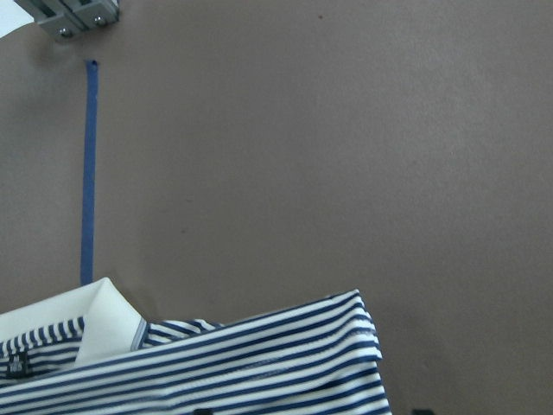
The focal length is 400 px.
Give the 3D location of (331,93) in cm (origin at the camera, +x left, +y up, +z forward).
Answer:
(-3.5, 7.4, 26.3)

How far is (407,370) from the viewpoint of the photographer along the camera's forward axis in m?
0.21

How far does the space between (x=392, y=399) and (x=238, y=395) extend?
8.0 centimetres

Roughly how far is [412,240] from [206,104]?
16.9 cm

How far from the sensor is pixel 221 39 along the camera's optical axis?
0.979ft

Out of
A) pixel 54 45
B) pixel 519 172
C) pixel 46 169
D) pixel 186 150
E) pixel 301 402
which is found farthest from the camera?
pixel 54 45

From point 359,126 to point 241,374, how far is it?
0.16 m

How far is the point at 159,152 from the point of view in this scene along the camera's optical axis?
284 millimetres

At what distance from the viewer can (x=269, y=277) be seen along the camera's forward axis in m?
0.24

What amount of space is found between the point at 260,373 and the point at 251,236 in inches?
3.16

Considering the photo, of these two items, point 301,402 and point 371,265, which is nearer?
point 301,402

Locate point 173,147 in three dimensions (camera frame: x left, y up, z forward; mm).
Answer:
(74, 42, 283)

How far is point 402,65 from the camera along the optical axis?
256 mm

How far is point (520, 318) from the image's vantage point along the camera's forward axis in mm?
202

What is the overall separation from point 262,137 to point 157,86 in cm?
9.8

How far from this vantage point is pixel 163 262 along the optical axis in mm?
261

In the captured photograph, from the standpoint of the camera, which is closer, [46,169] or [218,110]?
[218,110]

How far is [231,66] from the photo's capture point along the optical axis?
0.950 feet

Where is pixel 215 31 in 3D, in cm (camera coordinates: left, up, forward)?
(4.7, 13.2, 30.2)

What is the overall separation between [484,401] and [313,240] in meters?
0.12

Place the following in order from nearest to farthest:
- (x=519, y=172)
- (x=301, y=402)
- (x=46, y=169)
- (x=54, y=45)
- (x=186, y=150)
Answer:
1. (x=301, y=402)
2. (x=519, y=172)
3. (x=186, y=150)
4. (x=46, y=169)
5. (x=54, y=45)

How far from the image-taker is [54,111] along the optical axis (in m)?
0.32

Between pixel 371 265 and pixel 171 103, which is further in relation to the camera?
pixel 171 103
